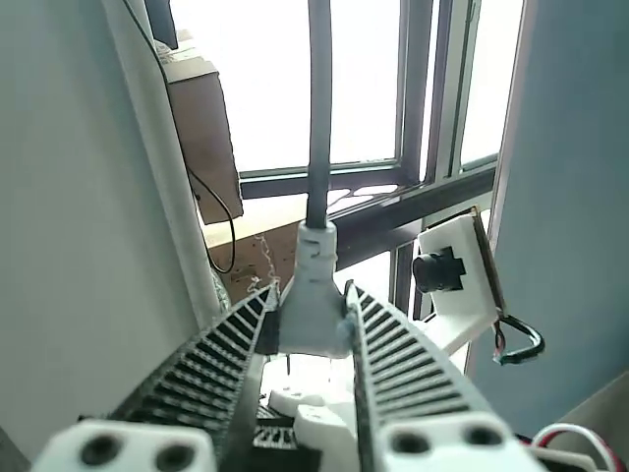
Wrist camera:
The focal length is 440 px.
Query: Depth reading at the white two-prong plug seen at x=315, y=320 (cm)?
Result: 12.7 cm.
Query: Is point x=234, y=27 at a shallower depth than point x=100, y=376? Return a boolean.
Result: False
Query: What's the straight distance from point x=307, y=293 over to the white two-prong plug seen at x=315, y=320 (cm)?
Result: 0.8 cm.
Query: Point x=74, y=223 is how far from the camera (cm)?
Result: 43.2 cm.
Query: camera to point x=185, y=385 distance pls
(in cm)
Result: 8.9 cm.
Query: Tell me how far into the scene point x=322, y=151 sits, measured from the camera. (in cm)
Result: 11.8 cm.
